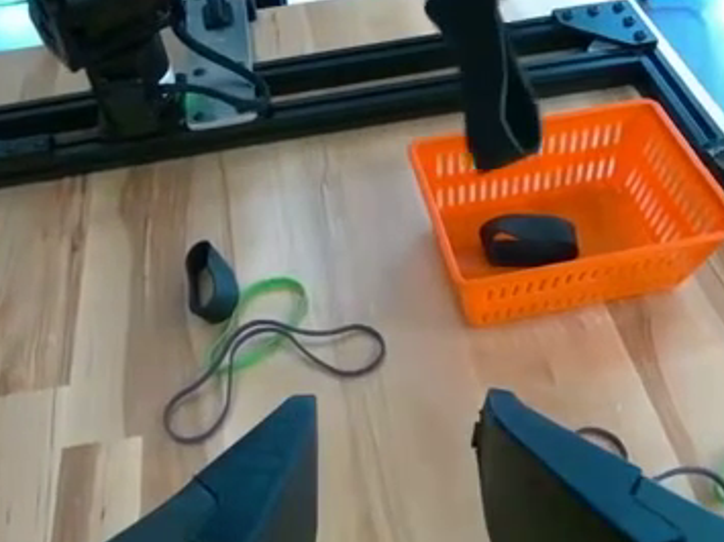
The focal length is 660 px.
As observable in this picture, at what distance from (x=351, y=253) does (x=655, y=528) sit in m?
0.359

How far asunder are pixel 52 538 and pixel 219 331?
0.456 feet

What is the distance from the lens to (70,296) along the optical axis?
16.15 inches

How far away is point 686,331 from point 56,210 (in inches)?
16.13

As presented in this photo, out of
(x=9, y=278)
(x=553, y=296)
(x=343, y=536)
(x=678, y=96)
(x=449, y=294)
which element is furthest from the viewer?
(x=678, y=96)

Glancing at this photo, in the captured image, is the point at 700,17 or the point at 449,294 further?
the point at 700,17

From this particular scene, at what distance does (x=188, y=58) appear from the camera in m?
0.524

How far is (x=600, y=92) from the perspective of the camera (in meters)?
0.501

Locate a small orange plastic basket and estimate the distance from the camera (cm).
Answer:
(580,208), 42.5 cm

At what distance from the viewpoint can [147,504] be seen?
0.322 meters

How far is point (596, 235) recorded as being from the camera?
0.410 metres

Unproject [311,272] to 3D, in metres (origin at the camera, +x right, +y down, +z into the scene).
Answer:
(-0.032, 0.001, 0.410)

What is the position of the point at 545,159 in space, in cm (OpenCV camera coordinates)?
(11.2, -6.8, 41.5)

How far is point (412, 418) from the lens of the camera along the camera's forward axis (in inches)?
13.52

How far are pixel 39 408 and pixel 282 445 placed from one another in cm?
33.3

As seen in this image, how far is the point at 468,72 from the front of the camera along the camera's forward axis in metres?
0.203

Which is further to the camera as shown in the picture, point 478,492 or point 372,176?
point 372,176

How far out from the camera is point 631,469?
0.250 feet
